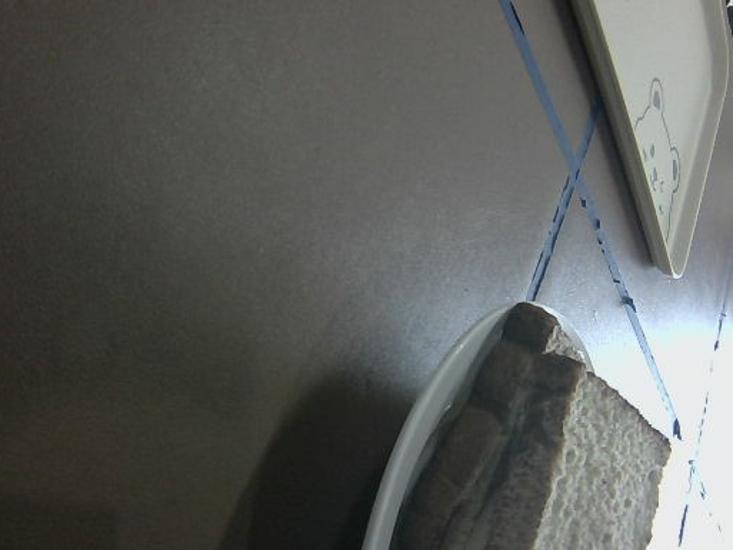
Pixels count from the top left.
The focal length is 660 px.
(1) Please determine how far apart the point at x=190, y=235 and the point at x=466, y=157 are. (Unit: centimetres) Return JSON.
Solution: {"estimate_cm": 14.3}
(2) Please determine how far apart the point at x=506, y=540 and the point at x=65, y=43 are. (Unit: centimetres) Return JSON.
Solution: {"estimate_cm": 18.5}
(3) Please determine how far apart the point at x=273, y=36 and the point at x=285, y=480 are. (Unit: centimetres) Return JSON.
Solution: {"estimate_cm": 13.0}
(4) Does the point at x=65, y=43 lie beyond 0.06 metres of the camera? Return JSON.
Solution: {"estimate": true}
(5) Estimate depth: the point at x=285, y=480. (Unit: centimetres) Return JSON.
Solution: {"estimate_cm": 19.8}
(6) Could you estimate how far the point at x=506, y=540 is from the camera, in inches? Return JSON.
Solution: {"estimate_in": 8.2}
